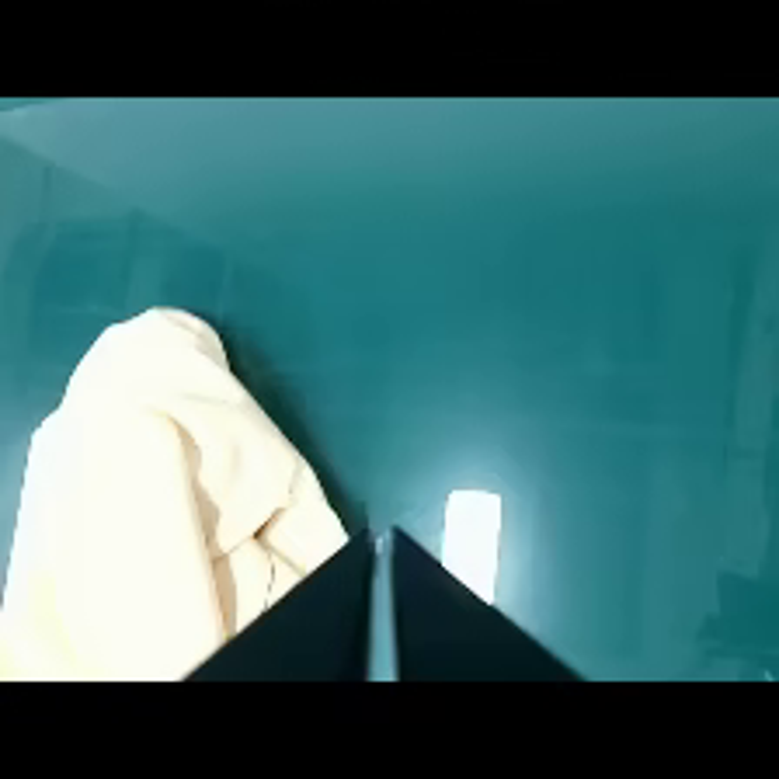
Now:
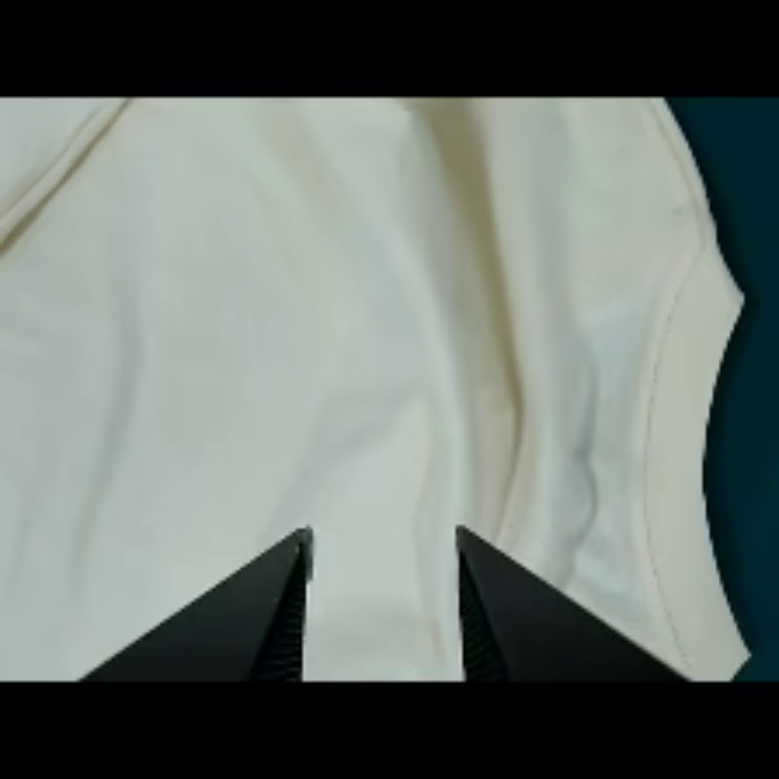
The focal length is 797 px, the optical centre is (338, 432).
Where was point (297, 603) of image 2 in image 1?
on the gripper
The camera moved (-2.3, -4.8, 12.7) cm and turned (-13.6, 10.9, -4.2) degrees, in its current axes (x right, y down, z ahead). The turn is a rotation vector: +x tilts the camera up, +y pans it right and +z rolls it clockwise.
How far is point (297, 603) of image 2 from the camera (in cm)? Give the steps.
Match in image 1: it moves with the camera, so can't triangulate
Depth ≈ 15.1 cm
